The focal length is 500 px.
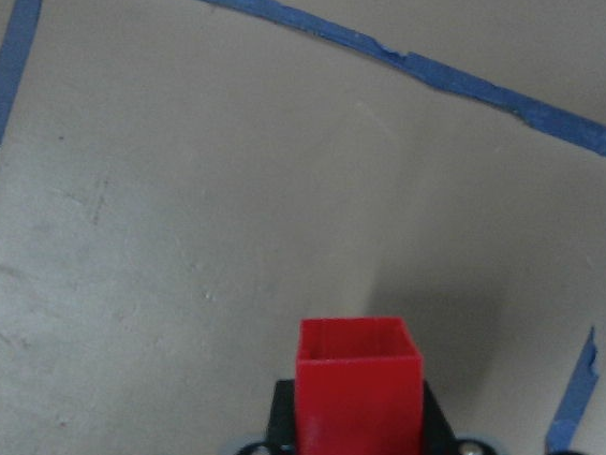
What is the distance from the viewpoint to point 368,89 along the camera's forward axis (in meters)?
0.177

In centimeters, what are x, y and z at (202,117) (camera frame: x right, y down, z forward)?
(-3.6, -4.0, 17.9)

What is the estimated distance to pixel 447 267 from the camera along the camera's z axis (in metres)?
0.182

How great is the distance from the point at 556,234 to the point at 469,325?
0.046 m

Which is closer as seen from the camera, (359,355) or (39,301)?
(359,355)

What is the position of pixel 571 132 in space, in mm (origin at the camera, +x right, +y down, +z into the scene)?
(97, -34, 176)

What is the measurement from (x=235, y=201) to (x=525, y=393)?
13.1 centimetres

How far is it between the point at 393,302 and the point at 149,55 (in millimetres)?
125

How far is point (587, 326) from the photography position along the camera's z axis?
183 mm

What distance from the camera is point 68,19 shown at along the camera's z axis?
177mm

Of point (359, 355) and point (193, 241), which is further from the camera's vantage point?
point (193, 241)

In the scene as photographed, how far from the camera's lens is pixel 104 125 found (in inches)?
7.11

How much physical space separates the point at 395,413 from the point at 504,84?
0.121m

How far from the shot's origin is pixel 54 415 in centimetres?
19.2

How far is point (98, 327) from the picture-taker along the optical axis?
7.39 inches

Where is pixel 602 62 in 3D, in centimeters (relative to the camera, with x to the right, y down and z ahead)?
(10.7, -5.9, 17.4)

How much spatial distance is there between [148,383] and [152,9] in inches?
5.38

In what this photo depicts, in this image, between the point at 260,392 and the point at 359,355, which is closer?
the point at 359,355

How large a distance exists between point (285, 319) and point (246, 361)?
2.2cm

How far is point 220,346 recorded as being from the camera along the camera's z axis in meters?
0.187

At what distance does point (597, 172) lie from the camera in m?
0.177
